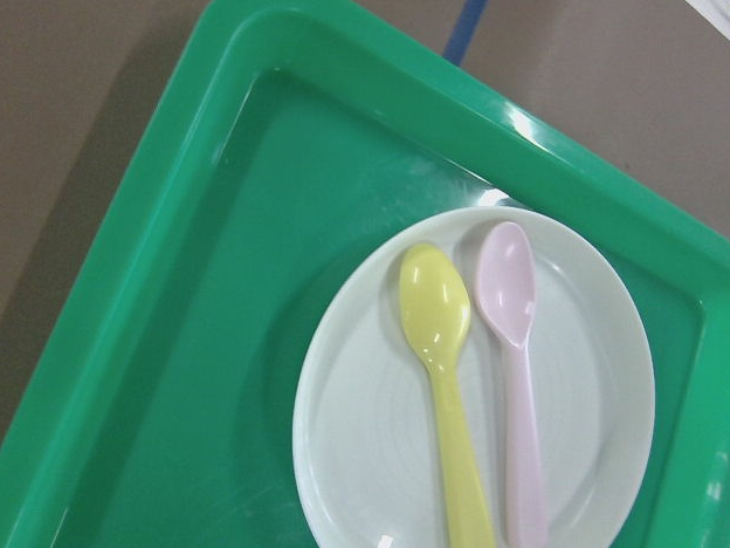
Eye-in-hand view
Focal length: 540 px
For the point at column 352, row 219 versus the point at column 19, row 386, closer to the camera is the point at column 19, row 386.
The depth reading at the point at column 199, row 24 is 184 millimetres.
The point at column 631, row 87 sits 300 millimetres from the camera.
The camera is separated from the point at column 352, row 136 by 234 millimetres.
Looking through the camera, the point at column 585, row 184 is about 248 millimetres away.
